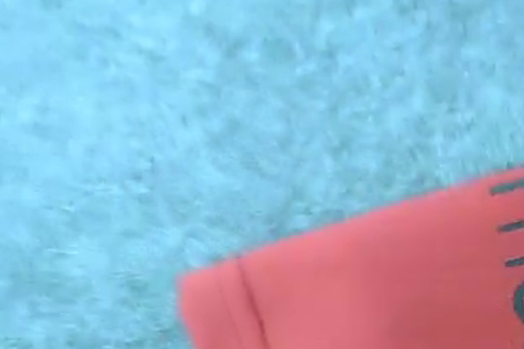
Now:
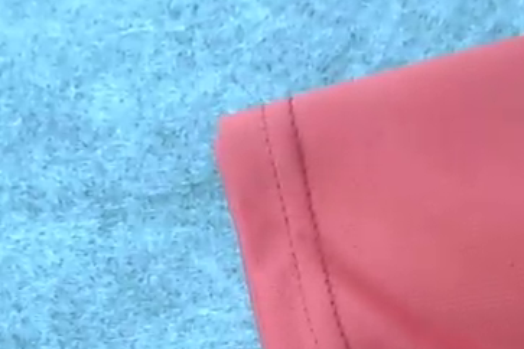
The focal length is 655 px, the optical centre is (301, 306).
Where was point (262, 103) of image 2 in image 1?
[219, 255]
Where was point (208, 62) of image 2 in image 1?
[170, 220]
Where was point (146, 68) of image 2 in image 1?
[115, 228]
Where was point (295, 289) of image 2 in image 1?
out of view
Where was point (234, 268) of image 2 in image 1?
out of view
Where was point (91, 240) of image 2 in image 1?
out of view
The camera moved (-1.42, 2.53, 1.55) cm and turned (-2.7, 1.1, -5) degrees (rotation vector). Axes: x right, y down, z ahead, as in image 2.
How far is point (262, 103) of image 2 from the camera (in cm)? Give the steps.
In image 1: (219, 255)
Lens distortion: small
Corrected for the turn = (219, 255) rotated by (2.7, -1.1, 5) degrees = (212, 216)
Shift in y = 216 - 103 = 113 px
Pixels from centre = 216 - 306 = -90 px
Depth = (focal length * move down - pixels from centre * move ahead) / shift = (655 * 2.53 - (-90) * 1.55) / 113 = (1657.15 - (-139.5)) / 113 = 1796.65 / 113 = 15.9 cm
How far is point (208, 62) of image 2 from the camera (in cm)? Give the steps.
In image 1: (170, 220)
Lens distortion: small
Corrected for the turn = (170, 220) rotated by (2.7, -1.1, 5) degrees = (165, 176)
Shift in y = 176 - 62 = 114 px
Pixels from centre = 176 - 306 = -130 px
Depth = (focal length * move down - pixels from centre * move ahead) / shift = (655 * 2.53 - (-130) * 1.55) / 114 = (1657.15 - (-201.5)) / 114 = 1858.65 / 114 = 16.3 cm
